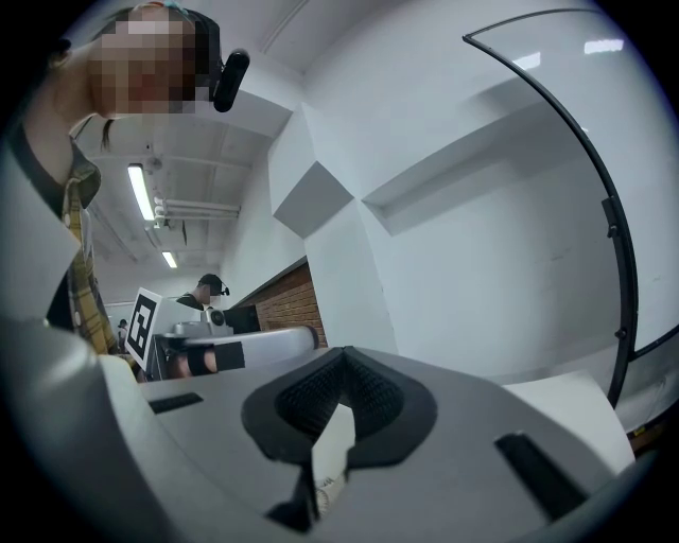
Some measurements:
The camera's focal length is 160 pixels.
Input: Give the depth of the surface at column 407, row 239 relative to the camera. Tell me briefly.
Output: The surface at column 407, row 239 is at a depth of 63.7cm.
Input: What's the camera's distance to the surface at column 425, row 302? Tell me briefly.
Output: The camera sees the surface at column 425, row 302 at a depth of 59.5cm.
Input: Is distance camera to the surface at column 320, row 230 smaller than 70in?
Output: yes
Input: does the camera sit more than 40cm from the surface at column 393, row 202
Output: yes
